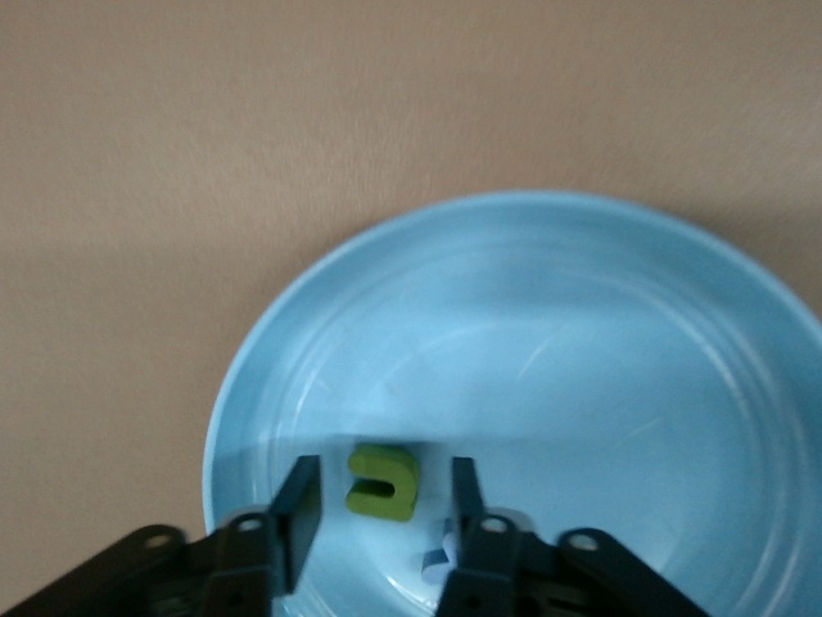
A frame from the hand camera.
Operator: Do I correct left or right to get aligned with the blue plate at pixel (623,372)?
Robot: Right
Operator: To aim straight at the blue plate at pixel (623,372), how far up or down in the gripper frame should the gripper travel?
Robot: Up by 44 mm
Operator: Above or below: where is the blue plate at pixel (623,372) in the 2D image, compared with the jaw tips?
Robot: Above
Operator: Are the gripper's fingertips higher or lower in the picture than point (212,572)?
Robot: Higher
